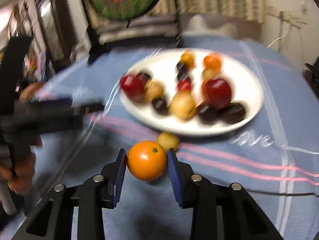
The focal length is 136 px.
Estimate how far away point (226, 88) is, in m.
0.138
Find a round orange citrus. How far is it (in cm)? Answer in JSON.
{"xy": [146, 160], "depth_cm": 11.3}
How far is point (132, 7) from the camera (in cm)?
33.3
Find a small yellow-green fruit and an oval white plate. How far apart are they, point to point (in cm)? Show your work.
Small yellow-green fruit: at (167, 141), depth: about 15.6 cm
Oval white plate: at (254, 115), depth: about 13.8 cm
Gap in the image plane: about 11.9 cm
Depth gap = 15.6 - 13.8 = 1.8 cm
Straight-line distance = sqrt(gap in the image plane^2 + depth gap^2) = sqrt(11.9^2 + 1.8^2) = 12.0 cm
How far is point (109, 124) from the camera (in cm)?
21.8
